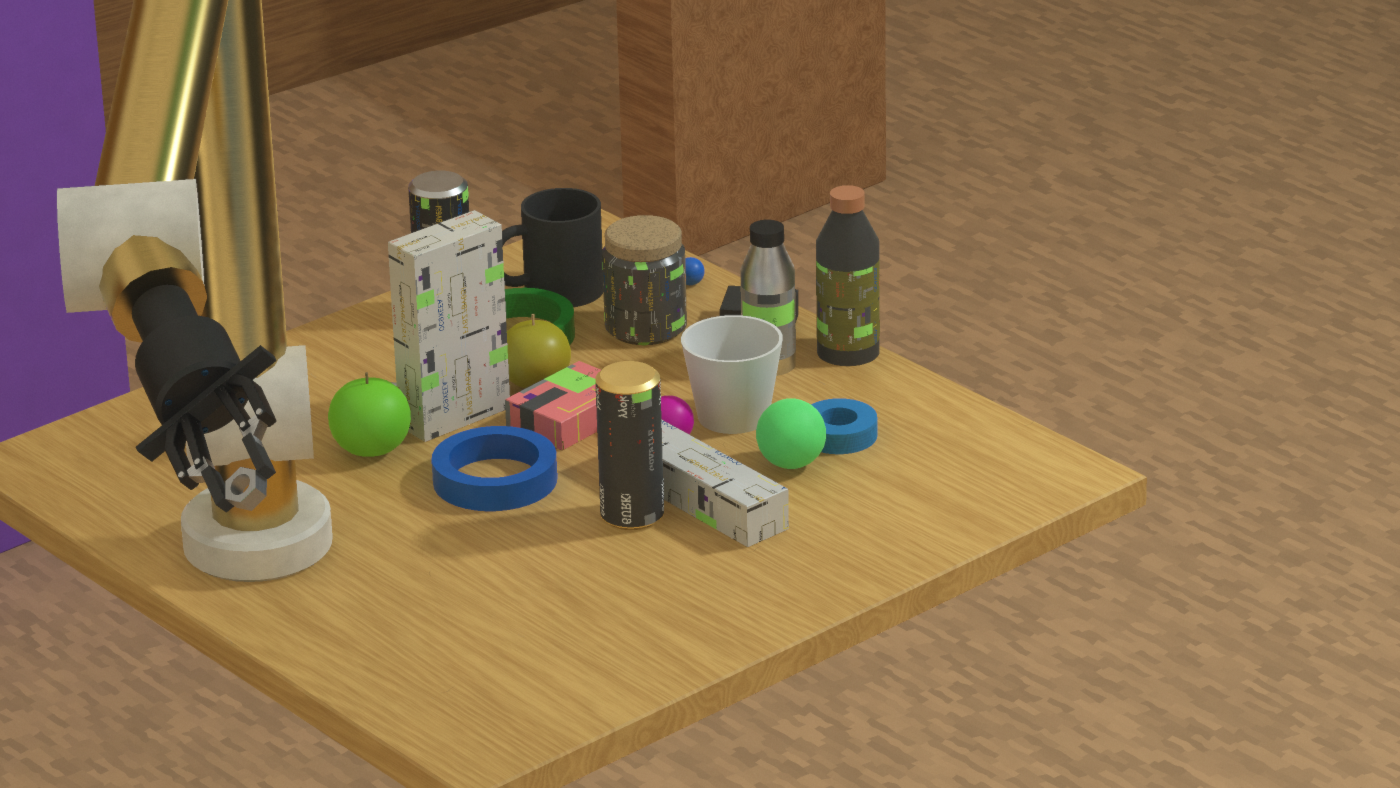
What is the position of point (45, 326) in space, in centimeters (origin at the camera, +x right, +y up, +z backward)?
(-77.7, 8.0, -524.4)

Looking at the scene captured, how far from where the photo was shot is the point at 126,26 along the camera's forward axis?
248.19 inches

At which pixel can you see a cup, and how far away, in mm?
(732,370), 3744 mm

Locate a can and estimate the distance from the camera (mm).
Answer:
[629,445], 3601 mm

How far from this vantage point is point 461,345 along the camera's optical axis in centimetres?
377.2

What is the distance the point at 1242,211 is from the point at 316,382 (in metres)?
2.460

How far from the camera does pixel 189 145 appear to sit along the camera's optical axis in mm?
3290

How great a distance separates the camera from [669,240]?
12.790 ft

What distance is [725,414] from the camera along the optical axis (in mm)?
3774

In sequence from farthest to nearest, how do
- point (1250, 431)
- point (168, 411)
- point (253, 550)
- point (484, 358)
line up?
1. point (1250, 431)
2. point (484, 358)
3. point (253, 550)
4. point (168, 411)

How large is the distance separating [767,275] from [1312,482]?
173.1 centimetres

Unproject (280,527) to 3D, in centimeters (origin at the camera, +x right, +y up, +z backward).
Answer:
(-34.1, -10.8, -359.0)

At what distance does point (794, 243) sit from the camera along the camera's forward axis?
6.024 m

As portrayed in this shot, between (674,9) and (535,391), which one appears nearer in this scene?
(535,391)

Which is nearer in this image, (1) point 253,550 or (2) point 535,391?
(1) point 253,550

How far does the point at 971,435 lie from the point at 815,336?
230 mm

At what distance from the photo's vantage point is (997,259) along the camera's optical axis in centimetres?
596.7

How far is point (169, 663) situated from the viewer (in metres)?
5.091

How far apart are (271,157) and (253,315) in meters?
0.127
